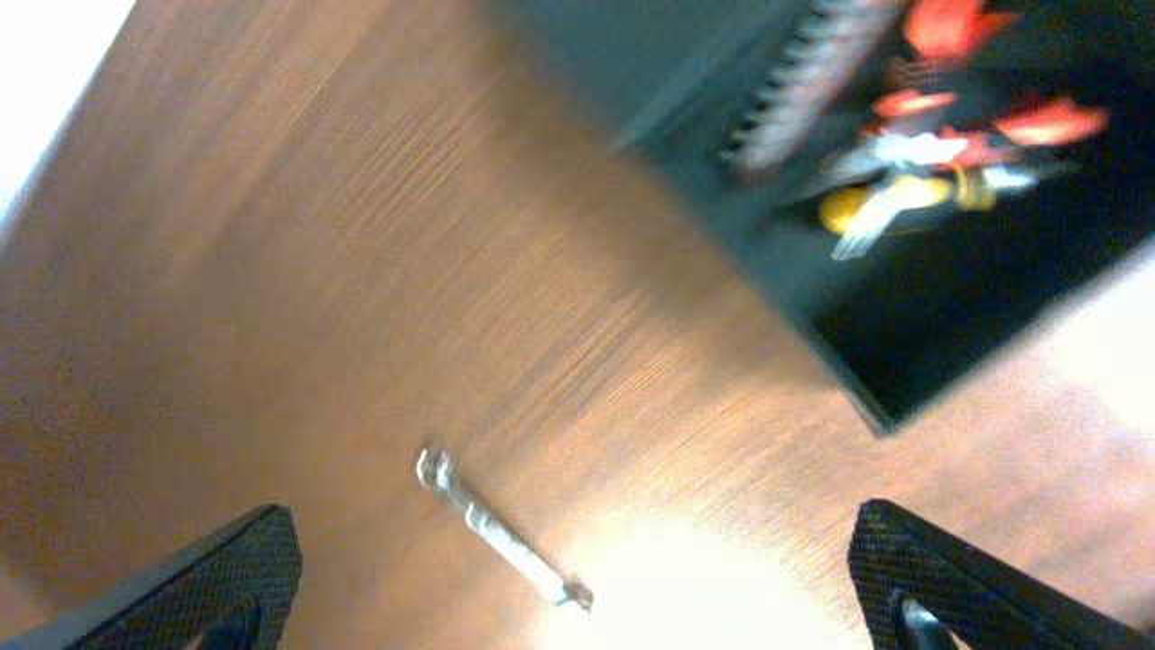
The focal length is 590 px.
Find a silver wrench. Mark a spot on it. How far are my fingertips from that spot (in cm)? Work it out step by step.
Where the fingertips would meet: at (574, 533), depth ≈ 9.5 cm
Silver wrench: at (563, 593), depth ≈ 41.4 cm
Forward = object depth − fingertip depth = 41.4 − 9.5 = 31.9 cm
Right of the fingertips ≈ -1.1 cm
Down from the fingertips ≈ 15.5 cm
Total distance = √(forward² + right² + down²) = √(31.9² + (-1.1)² + 15.5²) = 35.5 cm
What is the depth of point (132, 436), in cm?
48.5
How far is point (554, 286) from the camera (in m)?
0.377
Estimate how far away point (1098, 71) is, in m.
0.289
